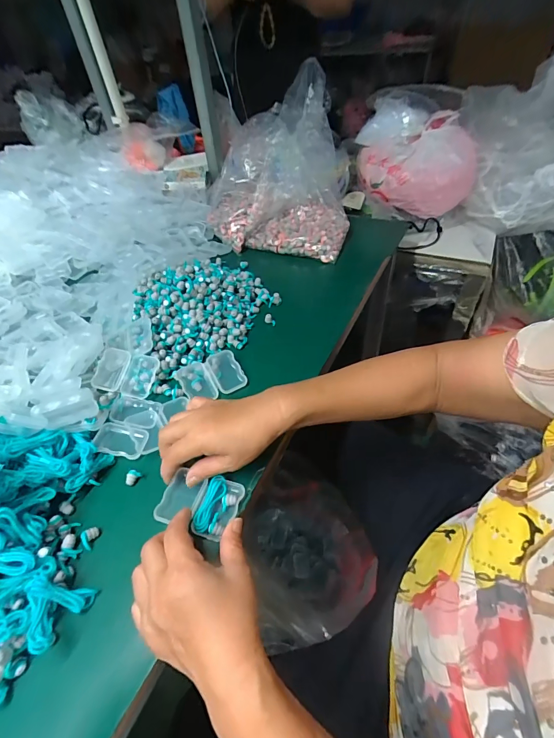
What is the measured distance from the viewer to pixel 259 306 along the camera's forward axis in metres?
0.569

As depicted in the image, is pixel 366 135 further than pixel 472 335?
No

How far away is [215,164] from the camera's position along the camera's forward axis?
2.845ft

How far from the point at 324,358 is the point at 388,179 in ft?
1.693

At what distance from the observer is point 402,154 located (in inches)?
29.76

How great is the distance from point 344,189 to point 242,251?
12.93 inches

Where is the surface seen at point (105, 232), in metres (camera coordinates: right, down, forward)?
(-0.324, -0.258, 0.667)

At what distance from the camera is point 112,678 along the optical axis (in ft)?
0.873

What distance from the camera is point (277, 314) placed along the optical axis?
564 millimetres

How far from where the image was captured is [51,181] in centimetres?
71.2

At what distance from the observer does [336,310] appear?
1.850 ft

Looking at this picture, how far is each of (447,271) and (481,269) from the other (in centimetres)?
6.5

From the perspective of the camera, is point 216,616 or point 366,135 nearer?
point 216,616

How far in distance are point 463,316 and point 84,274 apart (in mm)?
845

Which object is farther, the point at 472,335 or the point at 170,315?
the point at 472,335

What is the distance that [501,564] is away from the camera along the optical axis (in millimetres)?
254

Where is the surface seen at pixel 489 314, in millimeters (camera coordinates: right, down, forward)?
(540, -139, 897)

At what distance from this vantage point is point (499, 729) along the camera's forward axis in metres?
0.206

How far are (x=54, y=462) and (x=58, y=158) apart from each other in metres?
0.739

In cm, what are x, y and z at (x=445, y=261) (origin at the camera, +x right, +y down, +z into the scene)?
(37.5, -23.9, 78.6)

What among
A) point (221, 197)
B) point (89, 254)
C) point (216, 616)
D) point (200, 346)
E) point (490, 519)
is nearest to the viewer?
point (216, 616)

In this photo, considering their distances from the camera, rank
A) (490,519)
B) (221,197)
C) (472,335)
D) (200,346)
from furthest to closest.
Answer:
(472,335), (221,197), (200,346), (490,519)

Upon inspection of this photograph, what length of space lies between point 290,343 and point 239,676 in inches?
15.01
